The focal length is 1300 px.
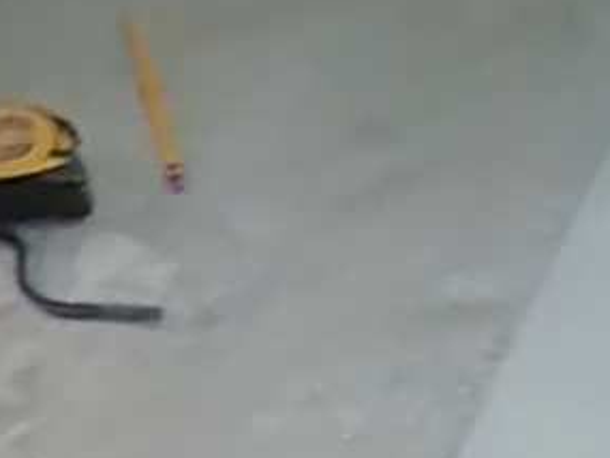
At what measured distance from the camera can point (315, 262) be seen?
69.4cm

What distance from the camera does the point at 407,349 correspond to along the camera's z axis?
0.65 metres

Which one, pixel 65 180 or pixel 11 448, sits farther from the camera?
pixel 65 180

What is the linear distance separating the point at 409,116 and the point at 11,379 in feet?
0.94

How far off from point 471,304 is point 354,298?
60 millimetres

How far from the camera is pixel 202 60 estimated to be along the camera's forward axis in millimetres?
852

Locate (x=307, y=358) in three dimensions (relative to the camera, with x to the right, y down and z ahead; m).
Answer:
(0.001, 0.063, 0.644)

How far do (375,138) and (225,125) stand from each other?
0.09 metres

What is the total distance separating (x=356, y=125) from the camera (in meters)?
0.78

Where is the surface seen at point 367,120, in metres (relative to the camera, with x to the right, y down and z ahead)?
(0.037, -0.064, 0.780)

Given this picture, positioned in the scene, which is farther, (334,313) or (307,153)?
(307,153)

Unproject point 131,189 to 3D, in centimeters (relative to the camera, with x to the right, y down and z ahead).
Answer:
(-9.7, -2.2, 72.8)

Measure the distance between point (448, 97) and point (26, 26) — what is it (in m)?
0.29

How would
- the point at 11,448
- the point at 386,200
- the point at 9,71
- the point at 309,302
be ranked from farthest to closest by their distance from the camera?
the point at 9,71
the point at 386,200
the point at 309,302
the point at 11,448

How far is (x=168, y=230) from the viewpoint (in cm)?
70.9

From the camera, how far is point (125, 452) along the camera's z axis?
1.992 feet

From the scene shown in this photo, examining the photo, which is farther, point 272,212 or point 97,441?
point 272,212

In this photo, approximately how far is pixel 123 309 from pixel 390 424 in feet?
0.48

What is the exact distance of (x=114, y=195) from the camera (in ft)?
2.37

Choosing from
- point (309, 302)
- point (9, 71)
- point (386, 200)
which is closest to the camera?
point (309, 302)

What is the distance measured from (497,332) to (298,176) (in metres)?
0.16

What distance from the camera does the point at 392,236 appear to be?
2.366ft

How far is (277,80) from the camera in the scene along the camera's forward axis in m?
0.82
